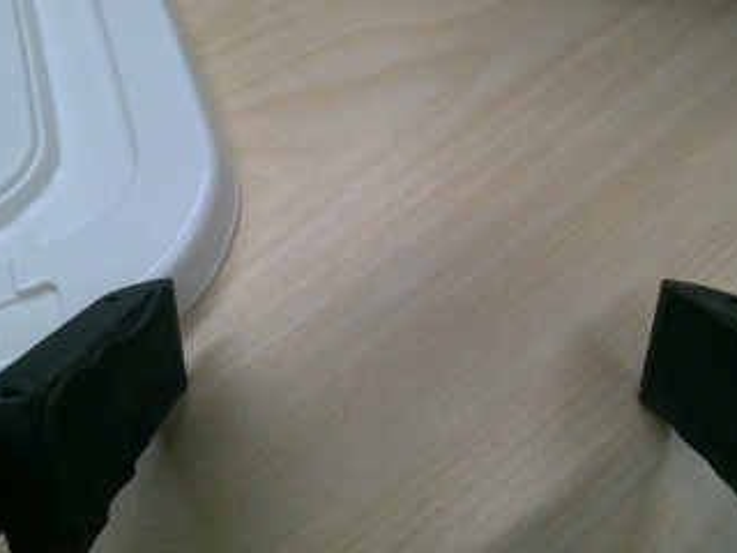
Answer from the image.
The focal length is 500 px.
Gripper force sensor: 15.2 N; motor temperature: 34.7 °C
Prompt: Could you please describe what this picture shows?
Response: A gripper with two black fingers is over a light wood-grain surface, with a glossy white plastic object with a rounded corner at the upper left.

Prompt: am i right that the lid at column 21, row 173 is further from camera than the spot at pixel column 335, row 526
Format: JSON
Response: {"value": true}

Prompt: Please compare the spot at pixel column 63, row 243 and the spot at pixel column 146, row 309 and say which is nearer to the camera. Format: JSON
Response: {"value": "spot at pixel column 146, row 309"}

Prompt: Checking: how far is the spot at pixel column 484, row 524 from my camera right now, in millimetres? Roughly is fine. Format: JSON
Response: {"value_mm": 88}

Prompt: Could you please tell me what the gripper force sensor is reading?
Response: The gripper force sensor is reading 15.2 N.

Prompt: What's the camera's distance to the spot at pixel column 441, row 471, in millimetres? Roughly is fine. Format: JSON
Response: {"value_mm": 92}

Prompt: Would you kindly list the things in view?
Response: In view are two black gripper fingers, a white plastic object with a rounded corner, and a light wood-grain surface.

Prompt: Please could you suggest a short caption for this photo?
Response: Gripper beside a white plastic object

